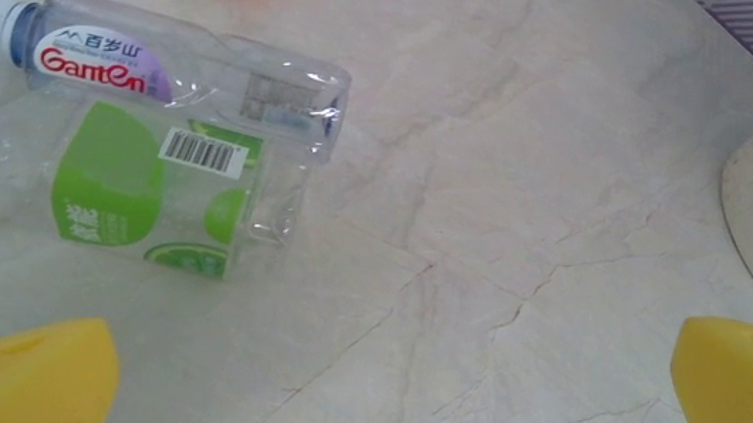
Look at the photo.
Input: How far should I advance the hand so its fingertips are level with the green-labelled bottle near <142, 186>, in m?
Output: 0.12 meters
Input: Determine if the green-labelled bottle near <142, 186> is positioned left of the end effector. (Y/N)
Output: Y
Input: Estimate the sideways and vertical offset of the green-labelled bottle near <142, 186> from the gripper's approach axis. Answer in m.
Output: left by 0.10 meters, down by 0.04 meters
